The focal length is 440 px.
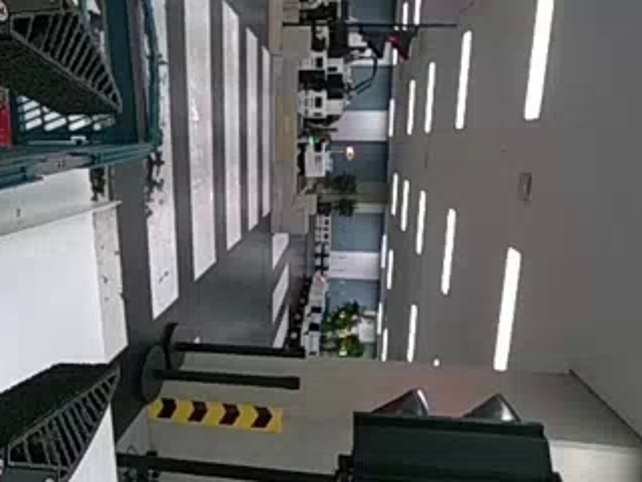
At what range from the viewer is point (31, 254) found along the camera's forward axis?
460mm

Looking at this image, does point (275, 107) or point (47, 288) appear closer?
point (47, 288)

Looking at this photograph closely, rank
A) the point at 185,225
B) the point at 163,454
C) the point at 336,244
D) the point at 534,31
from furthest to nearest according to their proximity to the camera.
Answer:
the point at 336,244 → the point at 534,31 → the point at 185,225 → the point at 163,454

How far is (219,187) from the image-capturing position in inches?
148.31

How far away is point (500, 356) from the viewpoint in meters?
4.30

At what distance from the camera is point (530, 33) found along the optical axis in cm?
399.7

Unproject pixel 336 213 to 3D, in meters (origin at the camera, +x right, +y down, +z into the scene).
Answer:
(0.397, -0.773, 12.481)

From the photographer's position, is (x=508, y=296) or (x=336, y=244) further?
(x=336, y=244)

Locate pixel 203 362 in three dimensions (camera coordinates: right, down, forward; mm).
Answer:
(-857, 885, 3106)

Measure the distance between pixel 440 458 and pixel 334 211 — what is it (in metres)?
10.94

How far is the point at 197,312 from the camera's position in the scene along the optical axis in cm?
332.1

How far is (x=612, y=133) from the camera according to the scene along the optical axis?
2.76m

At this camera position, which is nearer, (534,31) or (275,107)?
(534,31)

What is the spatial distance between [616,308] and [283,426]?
2.05 meters

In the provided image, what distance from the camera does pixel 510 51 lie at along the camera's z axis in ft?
14.53

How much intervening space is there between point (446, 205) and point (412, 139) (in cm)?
362.9

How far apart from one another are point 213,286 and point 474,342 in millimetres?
3147

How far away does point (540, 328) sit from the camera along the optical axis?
3.58 meters

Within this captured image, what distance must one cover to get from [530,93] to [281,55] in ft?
11.82

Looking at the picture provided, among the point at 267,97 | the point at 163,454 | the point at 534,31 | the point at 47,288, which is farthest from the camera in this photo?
the point at 267,97

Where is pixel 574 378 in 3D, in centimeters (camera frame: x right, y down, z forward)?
(166.1, 90.6, 300.2)

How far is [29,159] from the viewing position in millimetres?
260

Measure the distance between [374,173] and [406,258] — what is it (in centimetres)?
313.1
